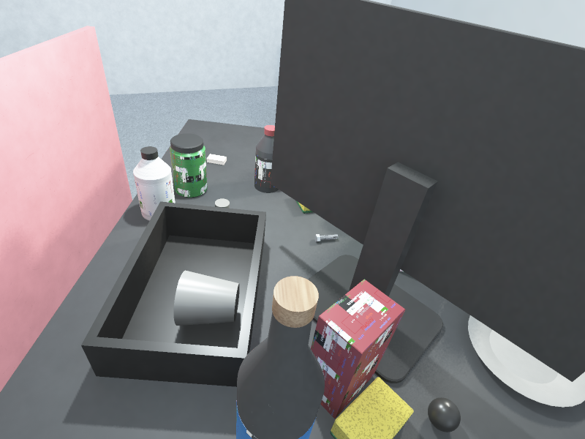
The jar @ <189, 164> vs the spot at <485, 276>: is the first one nearer the camera? Format: JSON
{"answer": false}
Please report the distance between the lens and the spot at <335, 391>. Measure in centimeters. Format: JSON
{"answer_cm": 43.0}
How far does the camera sit from the block @ <216, 159> in centimeters? Format: JSON
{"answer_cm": 92.2}
how far away is the bottle @ <265, 162> from the camera in this shot
Measure in centimeters. Format: JSON
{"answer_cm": 79.8}
I'd like the distance from the camera to the spot at <391, 400>. Measure in centimeters. Format: JSON
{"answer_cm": 44.9}
Camera-to-spot at <207, 136> range in centimeters? Format: JSON
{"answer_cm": 104.9}
For this photo, is the spot at <510, 55> or the spot at <189, 179> closer to the camera? Format: JSON
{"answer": "spot at <510, 55>"}
Kindly provide the distance between the jar @ <189, 164> and the block @ <216, 159>. Measure in centimeters. Format: JSON
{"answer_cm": 18.4}
